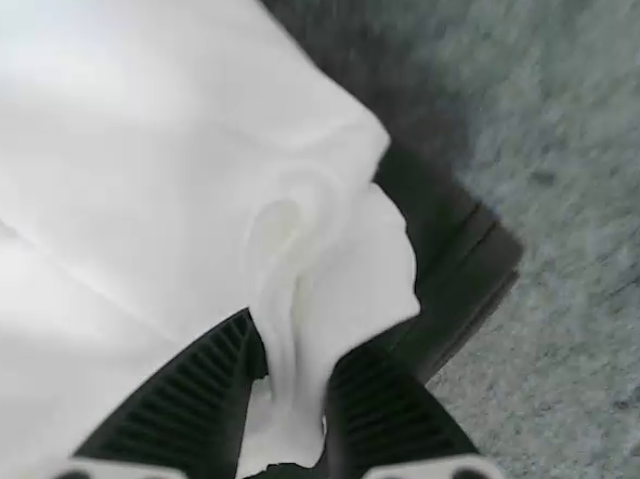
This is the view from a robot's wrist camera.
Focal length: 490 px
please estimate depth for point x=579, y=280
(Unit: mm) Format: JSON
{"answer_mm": 199}

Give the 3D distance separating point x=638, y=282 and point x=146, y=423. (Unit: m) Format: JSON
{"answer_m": 0.196}

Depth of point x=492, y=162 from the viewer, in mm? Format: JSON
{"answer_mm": 188}

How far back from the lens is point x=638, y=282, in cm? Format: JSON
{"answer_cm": 19.8}

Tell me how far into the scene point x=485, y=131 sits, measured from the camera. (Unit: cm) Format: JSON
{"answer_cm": 18.6}

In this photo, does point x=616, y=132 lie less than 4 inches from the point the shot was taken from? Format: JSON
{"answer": false}

